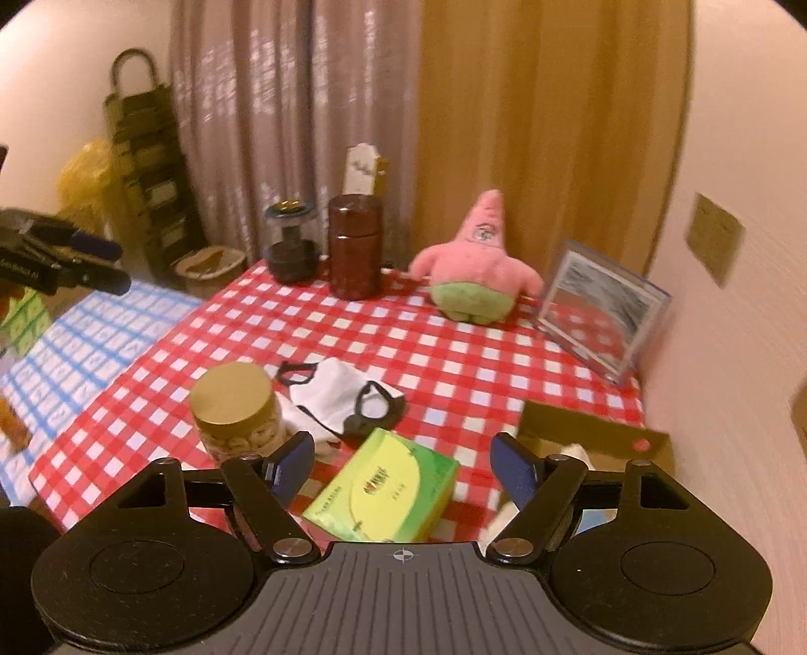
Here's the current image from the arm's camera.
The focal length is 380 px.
Question: With a barrier placed midway between the white face mask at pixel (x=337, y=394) and the plush toy, which side of it in the image, right or left, would the arm reach to grab the plush toy?
Answer: right

Question: Which direction, right or left from the camera's perspective, does the white face mask travel if someone pushes it directly toward the plush toy?
Answer: right

Question: Calling sorted(objects, key=lambda o: o.y) on pixel coordinates with y pointing down, which is first, the plush toy or the white face mask?
Answer: the plush toy

